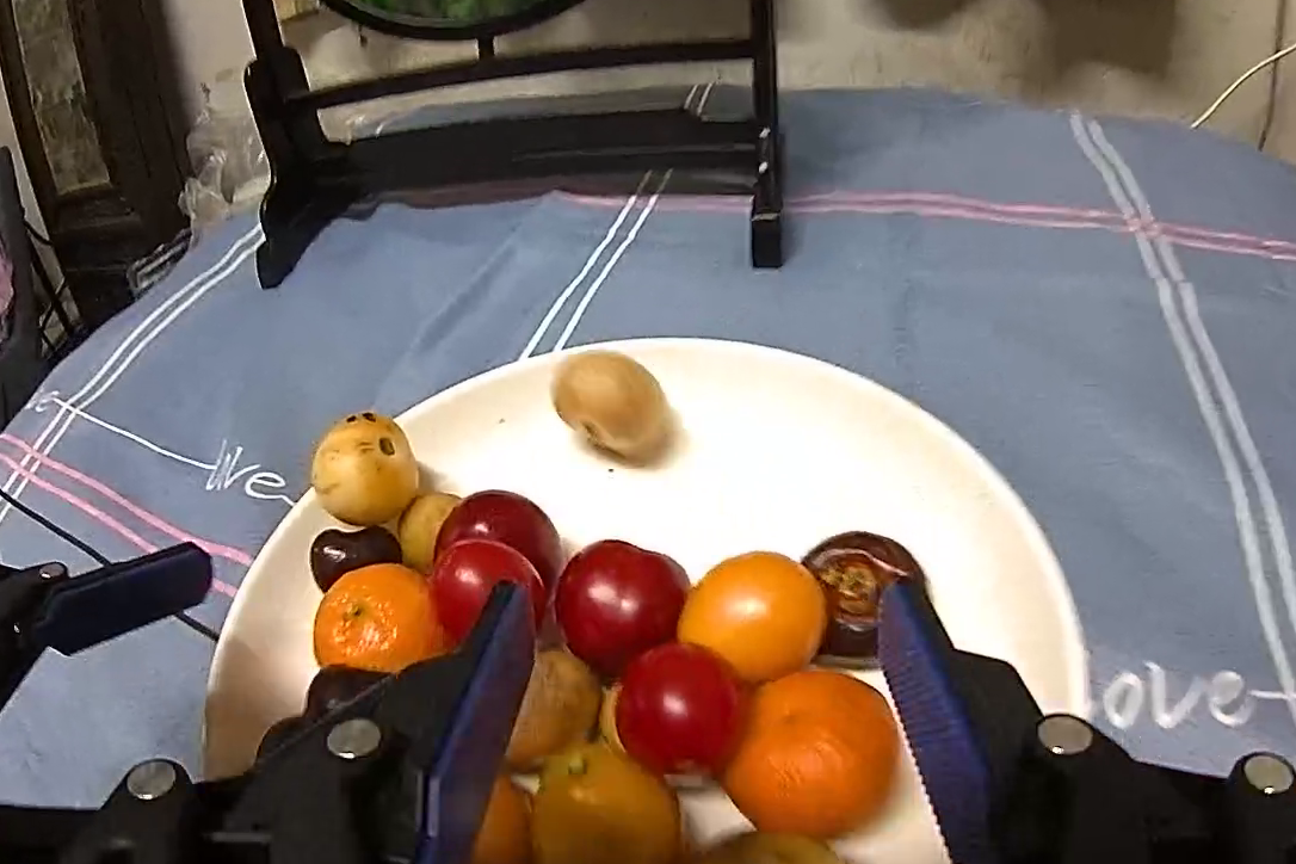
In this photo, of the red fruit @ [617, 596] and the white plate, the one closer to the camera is the red fruit.
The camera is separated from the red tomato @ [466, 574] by 18 cm.
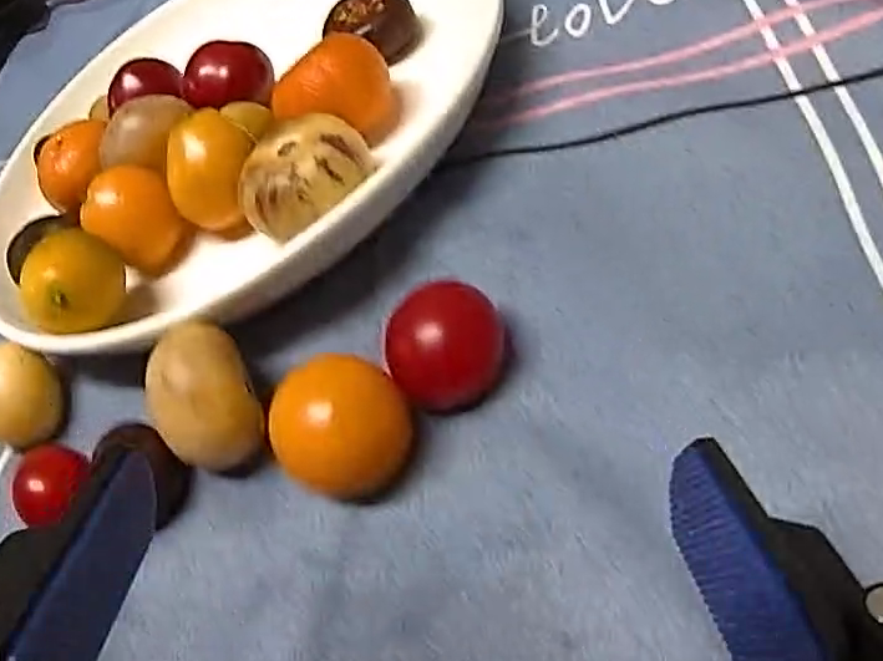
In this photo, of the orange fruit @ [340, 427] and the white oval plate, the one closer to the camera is the orange fruit.
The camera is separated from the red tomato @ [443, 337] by 19 cm.
